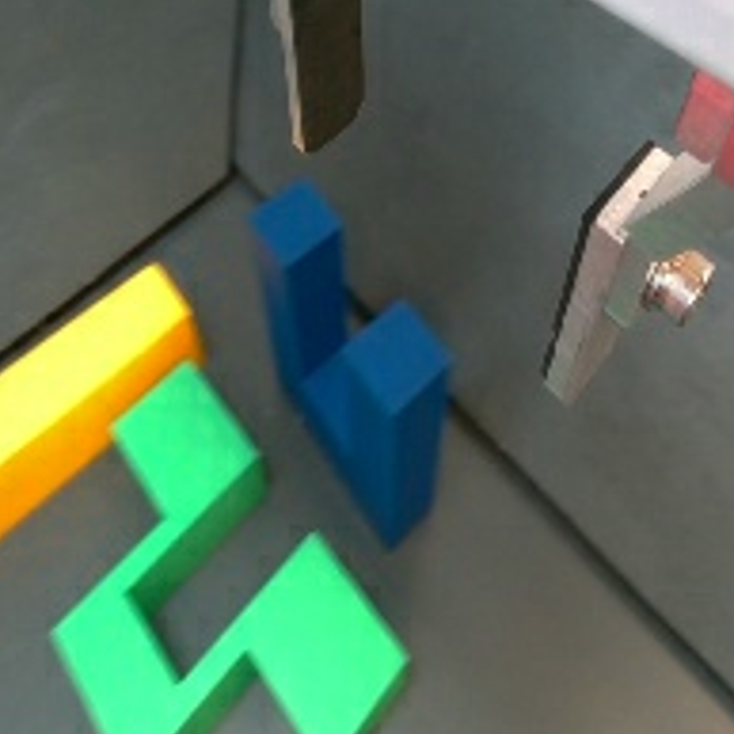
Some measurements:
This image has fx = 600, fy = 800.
Distance, pixel x=732, y=656 to pixel x=302, y=671?
A) 12.7 centimetres
B) 19.0 centimetres
C) 8.5 centimetres
B)

how far is it pixel x=9, y=629 to pixel x=260, y=374
A) 29.0 centimetres
B) 15.0 centimetres
B)

camera to pixel x=519, y=477 distance pls
A) 20.8 centimetres
B) 31.6 centimetres
B)

